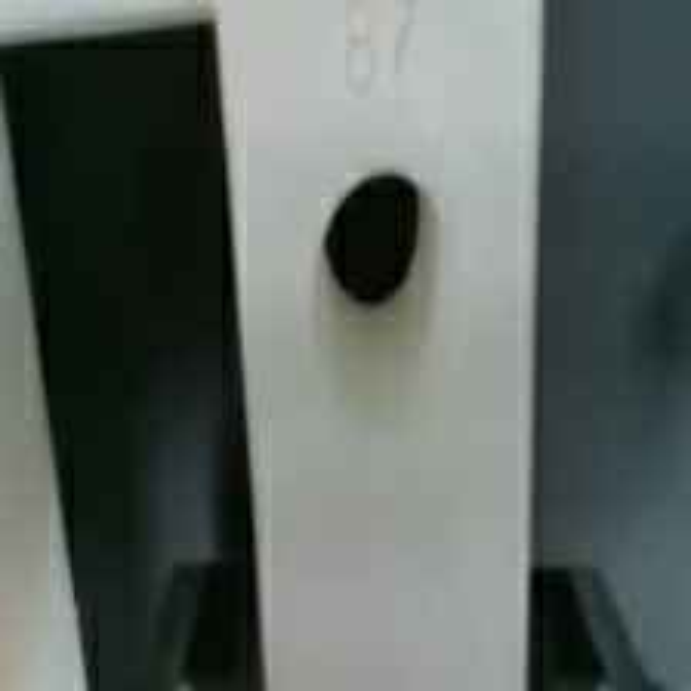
- Could you estimate how far point (75, 442) is from the camera in cm? Just the number.
= 8.4
- Distance from point (566, 41) to point (235, 467) in cm? Just the number.
= 6.7
- How far does point (566, 41) lie from the point of view of this shot in cm? Just the number.
= 7.6
- How far into the scene is point (235, 467), counting from the camera in cm? Just the number.
= 8.6
- Point (655, 297) from point (556, 239), distance in cm? Just the number.
= 1.8
